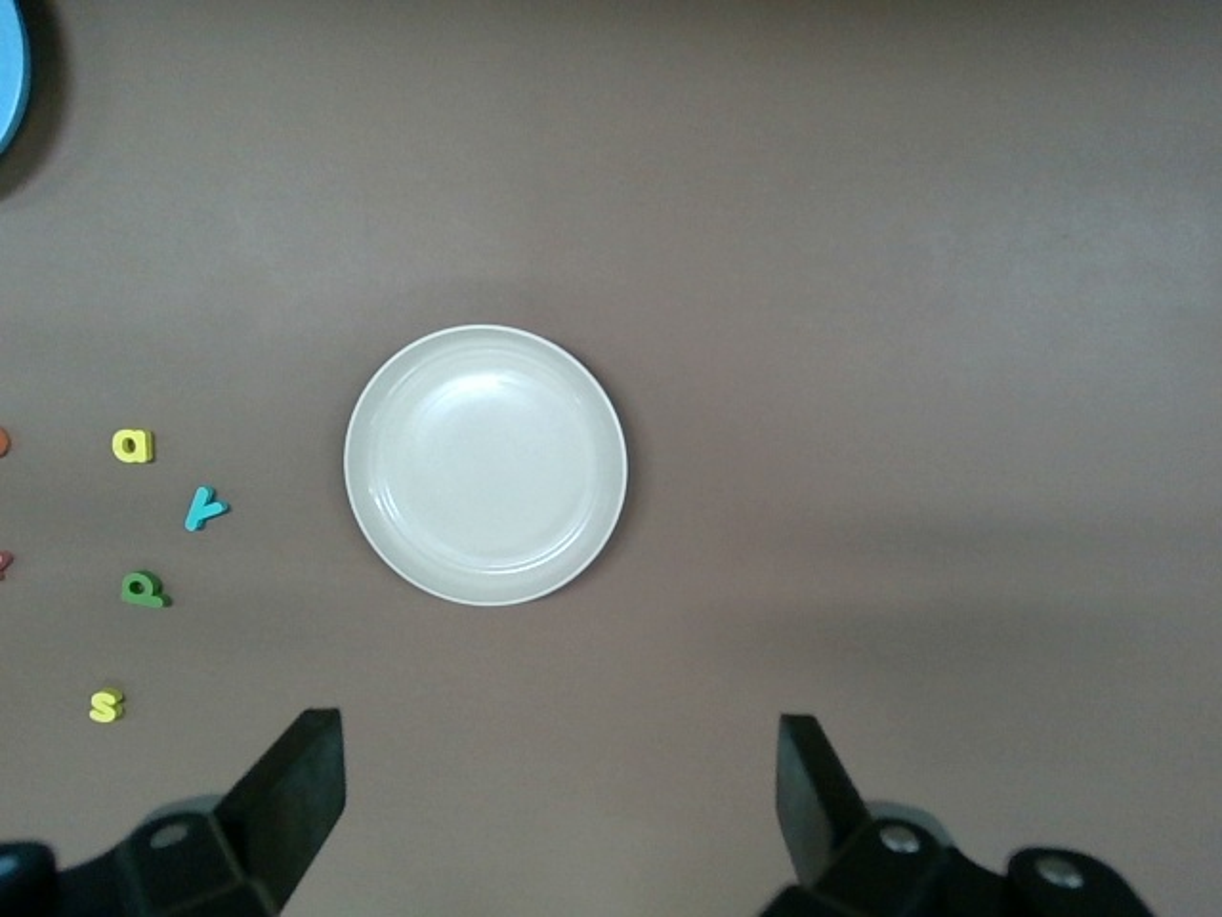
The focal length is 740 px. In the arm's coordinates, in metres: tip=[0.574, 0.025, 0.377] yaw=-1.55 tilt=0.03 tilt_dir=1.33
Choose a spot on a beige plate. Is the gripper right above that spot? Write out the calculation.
Beige plate: pixel (485, 465)
Where the gripper would land: (610, 491)
Error right in the picture ≈ -0.090 m
Error up in the picture ≈ 0.019 m
Picture right, in the arm's axes = (cos(yaw), sin(yaw)) = (cos(-1.55), sin(-1.55)) = (0.021, -1.000)
Picture up, in the arm's axes = (-sin(yaw), cos(yaw)) = (1.000, 0.021)
Move = error right × picture right + error up × picture up = -0.090 × (0.021, -1.000) + 0.019 × (1.000, 0.021) = (0.017, 0.090) m
Target = tip + move = (0.574, 0.025) + (0.017, 0.090) = (0.591, 0.115) m
Distance to move = √(0.017² + 0.090²) = 0.092 m
Lined up (within 0.02 m)? 0.092 ≥ 0.02, so no
